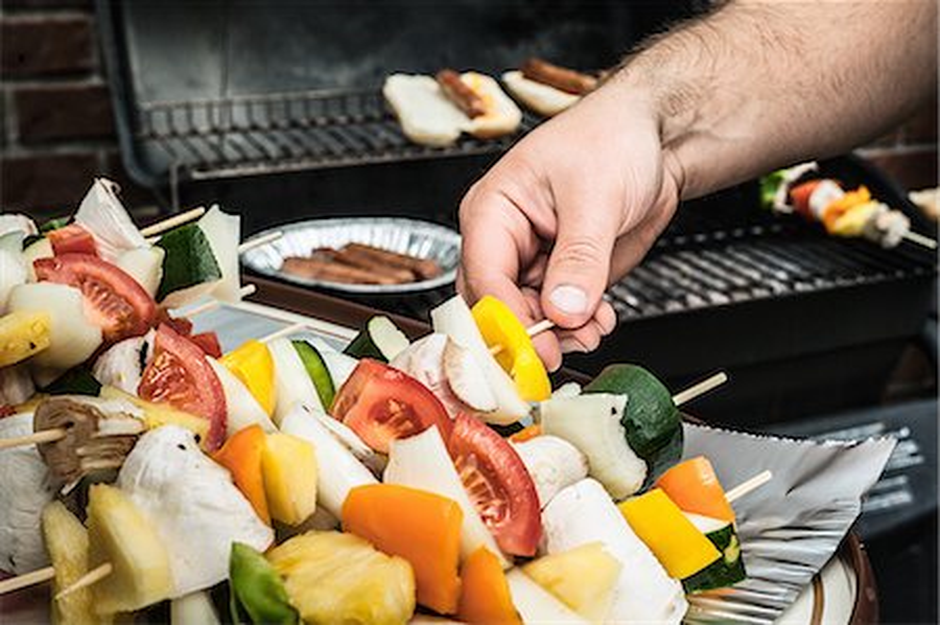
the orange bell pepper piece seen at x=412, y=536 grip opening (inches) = 1.3
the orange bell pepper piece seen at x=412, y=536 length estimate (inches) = 2.3
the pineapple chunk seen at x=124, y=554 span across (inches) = 1.2
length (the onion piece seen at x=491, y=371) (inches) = 2.6
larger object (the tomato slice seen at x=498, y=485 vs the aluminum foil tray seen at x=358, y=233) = aluminum foil tray
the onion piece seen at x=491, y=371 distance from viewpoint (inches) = 36.6
